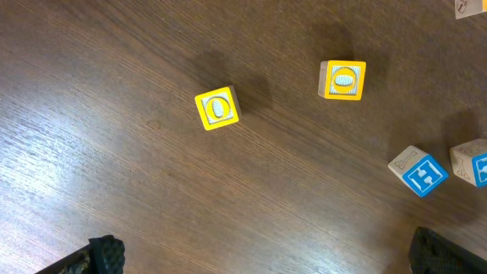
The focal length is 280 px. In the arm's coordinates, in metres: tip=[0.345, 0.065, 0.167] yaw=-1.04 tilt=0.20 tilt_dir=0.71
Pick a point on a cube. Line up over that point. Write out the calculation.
Cube: at (414, 166)
Spot straight below the gripper: (263, 140)
Error right in the picture ≈ 0.133 m
Error up in the picture ≈ -0.013 m
Picture right, in the arm's axes = (cos(yaw), sin(yaw)) = (cos(-1.04), sin(-1.04)) = (0.506, -0.862)
Picture up, in the arm's axes = (-sin(yaw), cos(yaw)) = (0.862, 0.506)
Move = error right × picture right + error up × picture up = 0.133 × (0.506, -0.862) + (-0.013) × (0.862, 0.506) = (0.056, -0.121) m
Target = tip + move = (0.345, 0.065) + (0.056, -0.121) = (0.401, -0.056) m
Distance to move = √(0.056² + (-0.121)²) = 0.133 m
Lined up to begin with (within 0.02 m)? 0.133 ≥ 0.02, so no
